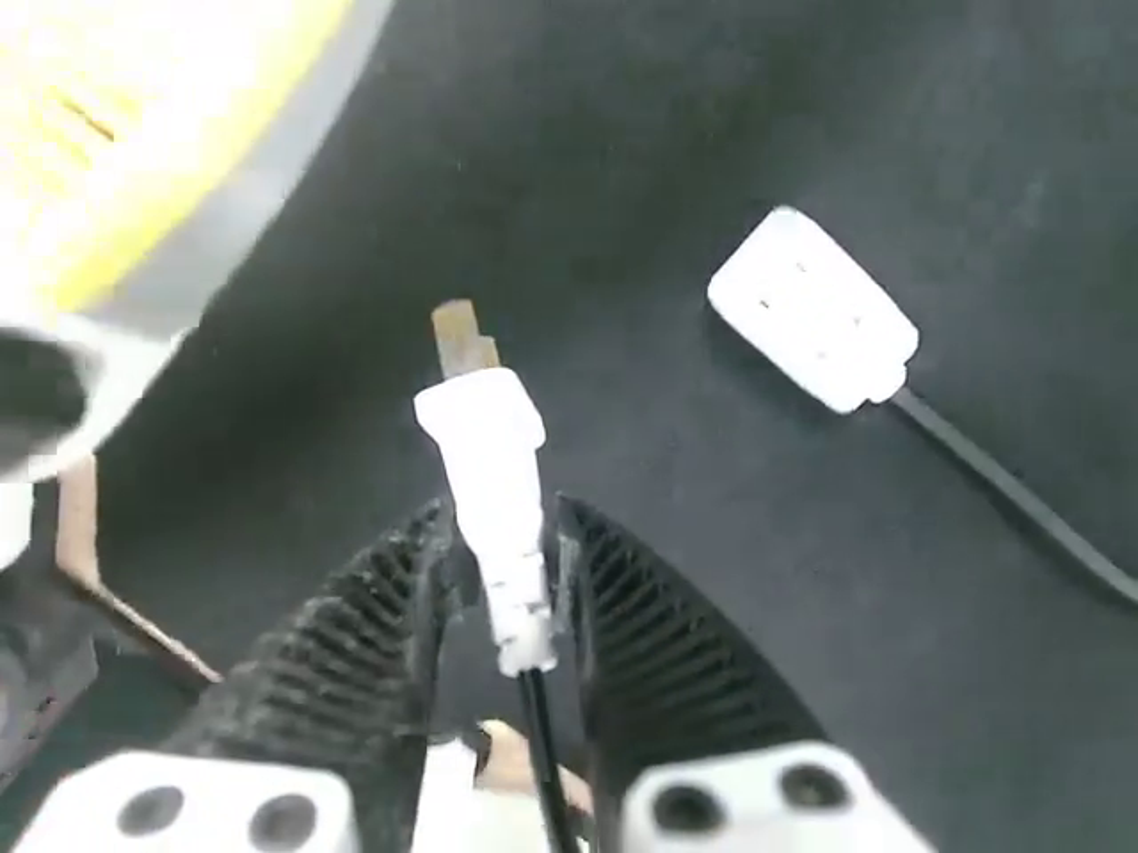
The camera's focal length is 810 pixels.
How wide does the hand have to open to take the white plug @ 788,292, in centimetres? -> about 3.2 centimetres
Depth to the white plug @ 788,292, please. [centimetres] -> about 19.9 centimetres
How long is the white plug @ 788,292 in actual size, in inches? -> about 2.3 inches
